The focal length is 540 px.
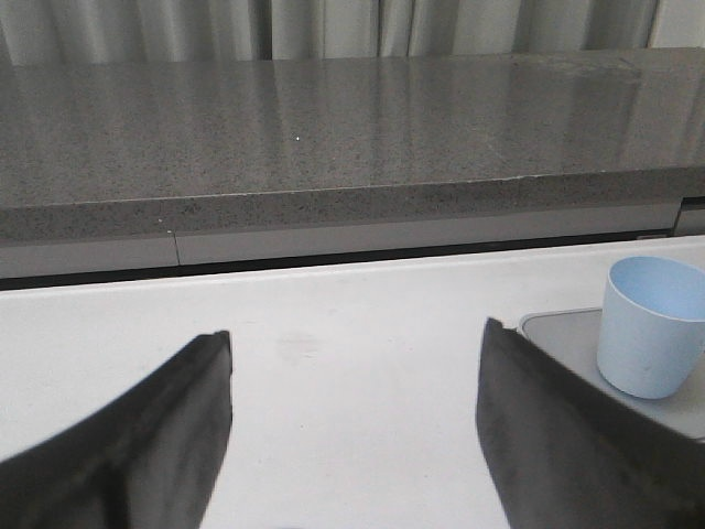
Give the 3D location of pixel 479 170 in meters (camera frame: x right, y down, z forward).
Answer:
(0.140, -0.077, 0.600)

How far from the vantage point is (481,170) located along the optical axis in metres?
0.600

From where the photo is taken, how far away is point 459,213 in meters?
0.596

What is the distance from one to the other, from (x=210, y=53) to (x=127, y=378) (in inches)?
32.34

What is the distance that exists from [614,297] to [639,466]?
0.330 metres

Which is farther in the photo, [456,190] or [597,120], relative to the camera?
[597,120]

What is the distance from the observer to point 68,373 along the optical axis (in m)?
0.463

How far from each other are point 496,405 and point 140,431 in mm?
65

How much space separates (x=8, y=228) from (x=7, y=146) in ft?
0.615

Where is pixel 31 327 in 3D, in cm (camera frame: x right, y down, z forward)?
(-30.4, 8.3, 51.4)

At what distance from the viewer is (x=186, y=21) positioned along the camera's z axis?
1.048 metres

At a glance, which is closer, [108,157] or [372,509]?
[372,509]

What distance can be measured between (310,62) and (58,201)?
2.152ft

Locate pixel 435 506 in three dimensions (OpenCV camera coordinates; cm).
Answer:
(5.4, 17.6, 36.0)

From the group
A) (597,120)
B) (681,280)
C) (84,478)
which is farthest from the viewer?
(597,120)

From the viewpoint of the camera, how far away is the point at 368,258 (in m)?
0.618

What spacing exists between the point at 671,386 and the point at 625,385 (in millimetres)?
29

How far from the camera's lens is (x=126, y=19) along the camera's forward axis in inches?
41.30

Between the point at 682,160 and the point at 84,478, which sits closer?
the point at 84,478

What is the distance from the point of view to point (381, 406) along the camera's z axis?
433 mm

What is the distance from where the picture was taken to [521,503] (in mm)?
94

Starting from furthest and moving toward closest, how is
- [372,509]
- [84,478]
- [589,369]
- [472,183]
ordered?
[472,183], [589,369], [372,509], [84,478]

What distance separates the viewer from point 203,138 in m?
0.691
